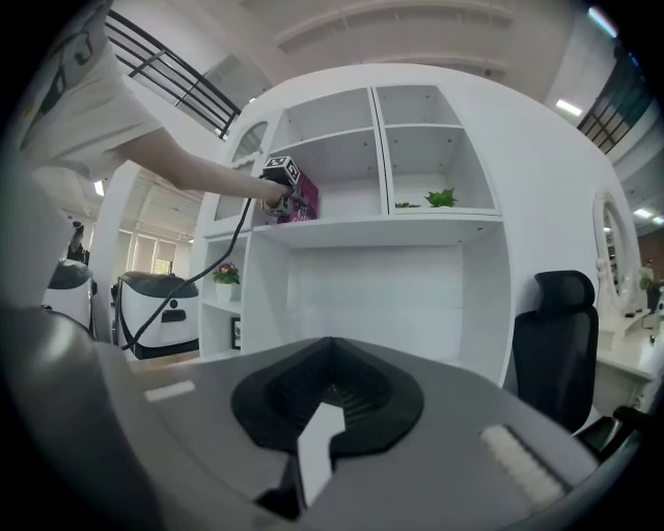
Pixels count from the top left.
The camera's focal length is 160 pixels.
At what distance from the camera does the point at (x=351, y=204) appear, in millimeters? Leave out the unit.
632
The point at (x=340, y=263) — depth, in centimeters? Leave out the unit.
62.5
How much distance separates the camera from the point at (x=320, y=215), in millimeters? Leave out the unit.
672
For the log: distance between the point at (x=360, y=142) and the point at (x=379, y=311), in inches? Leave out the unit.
23.6
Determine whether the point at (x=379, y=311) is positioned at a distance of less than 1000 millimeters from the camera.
Yes.
